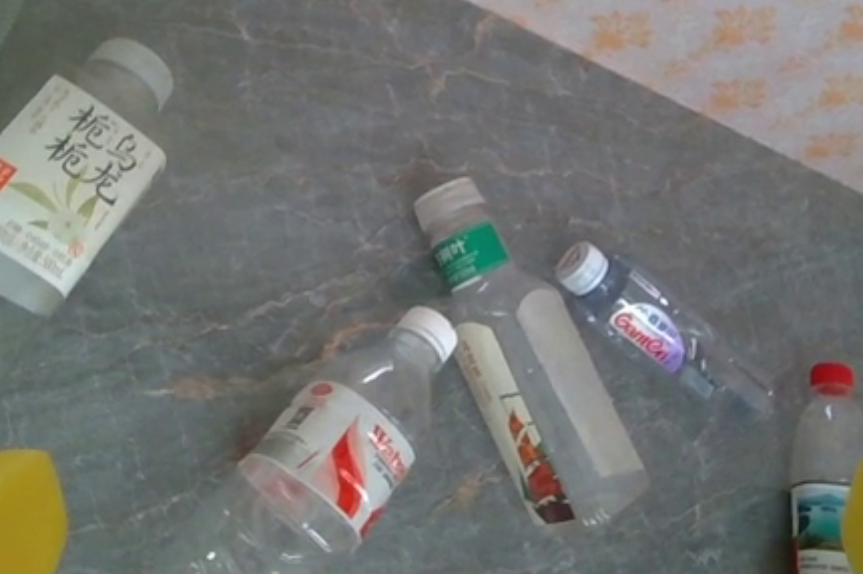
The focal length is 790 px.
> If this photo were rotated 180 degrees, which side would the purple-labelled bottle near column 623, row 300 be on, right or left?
left
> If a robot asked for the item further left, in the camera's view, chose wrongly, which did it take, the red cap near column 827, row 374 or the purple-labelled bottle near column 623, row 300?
the red cap
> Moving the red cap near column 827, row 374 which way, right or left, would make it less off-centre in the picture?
left
